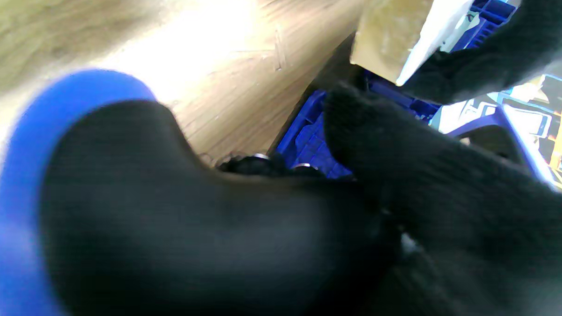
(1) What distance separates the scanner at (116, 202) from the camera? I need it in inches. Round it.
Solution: From the lens, the scanner at (116, 202) is about 2in away.
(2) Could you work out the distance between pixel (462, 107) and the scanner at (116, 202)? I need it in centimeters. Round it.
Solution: The scanner at (116, 202) lies at a distance from pixel (462, 107) of about 81cm.
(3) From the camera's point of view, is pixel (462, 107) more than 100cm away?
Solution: no
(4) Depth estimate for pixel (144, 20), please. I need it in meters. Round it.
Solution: The depth of pixel (144, 20) is 0.14m.
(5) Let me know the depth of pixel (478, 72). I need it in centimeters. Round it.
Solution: Pixel (478, 72) sits 18cm from the camera.
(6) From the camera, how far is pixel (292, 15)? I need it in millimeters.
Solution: Along the camera's viewing axis, pixel (292, 15) is 227mm out.
